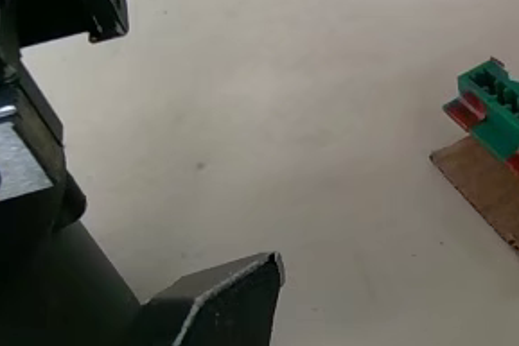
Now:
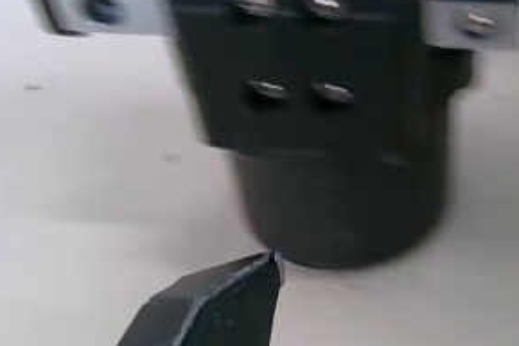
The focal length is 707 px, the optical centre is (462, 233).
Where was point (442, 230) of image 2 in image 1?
out of view
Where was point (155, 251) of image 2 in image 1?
out of view
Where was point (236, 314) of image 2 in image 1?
on the gripper
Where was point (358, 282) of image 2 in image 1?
out of view
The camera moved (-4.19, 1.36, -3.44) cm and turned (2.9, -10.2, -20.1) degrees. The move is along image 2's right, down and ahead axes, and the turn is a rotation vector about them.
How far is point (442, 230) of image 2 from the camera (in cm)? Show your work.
In image 1: out of view, so can't triangulate
Estimated depth ≈ 15.6 cm
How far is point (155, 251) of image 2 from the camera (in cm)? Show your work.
In image 1: out of view, so can't triangulate
Estimated depth ≈ 14.9 cm
